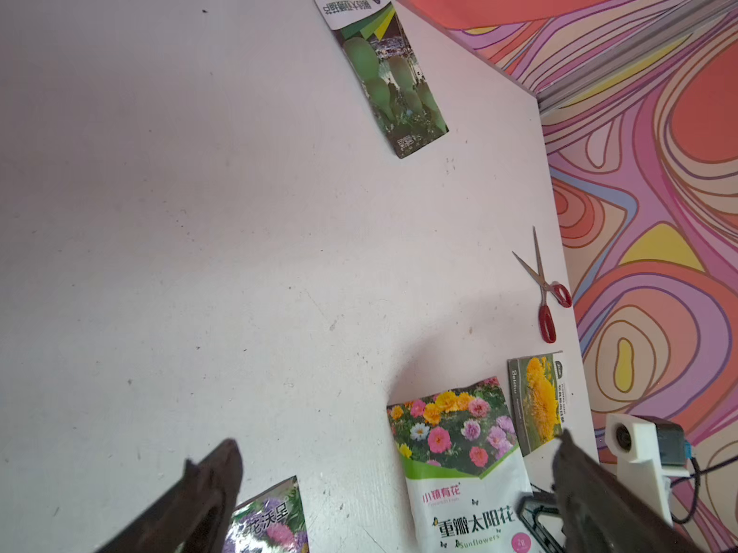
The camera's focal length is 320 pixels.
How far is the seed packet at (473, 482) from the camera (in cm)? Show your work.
Real span ≈ 10.1 cm
Edge pixels: (409, 497), (525, 470)
Span in pixels = √((525 − 409)² + (497 − 470)²) = 119 px
Distance from the camera = focal length × real span / span in pixels = 320 × 10.1 / 119 = 27.2 cm
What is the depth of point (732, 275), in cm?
48.2
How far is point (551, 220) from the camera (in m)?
0.581
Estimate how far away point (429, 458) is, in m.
0.272
